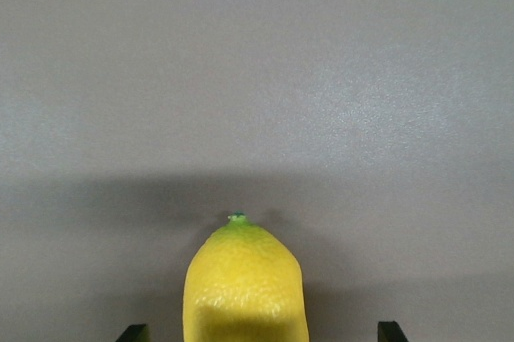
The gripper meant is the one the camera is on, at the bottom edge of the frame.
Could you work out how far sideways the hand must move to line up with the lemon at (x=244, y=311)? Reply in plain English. The off-center distance of the lemon at (x=244, y=311) from the gripper centerline is 9 millimetres left.
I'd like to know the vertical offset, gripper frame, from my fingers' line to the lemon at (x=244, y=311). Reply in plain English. The vertical component of the lemon at (x=244, y=311)'s offset from the gripper axis, in the wrist image, is 6 millimetres up.
